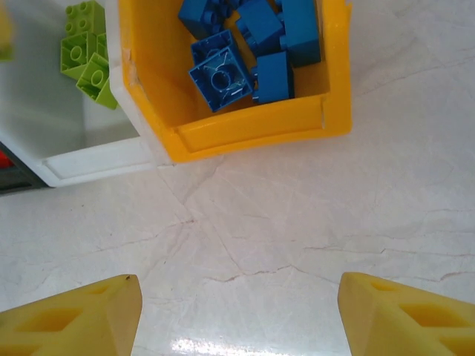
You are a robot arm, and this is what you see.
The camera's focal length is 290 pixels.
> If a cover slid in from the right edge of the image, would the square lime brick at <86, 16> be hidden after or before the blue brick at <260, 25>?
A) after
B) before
A)
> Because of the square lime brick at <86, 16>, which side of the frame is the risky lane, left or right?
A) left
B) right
A)
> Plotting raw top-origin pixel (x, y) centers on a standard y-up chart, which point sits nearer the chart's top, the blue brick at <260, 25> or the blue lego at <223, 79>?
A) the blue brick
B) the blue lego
B)
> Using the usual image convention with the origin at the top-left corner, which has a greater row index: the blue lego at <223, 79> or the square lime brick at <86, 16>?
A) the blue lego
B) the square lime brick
A)
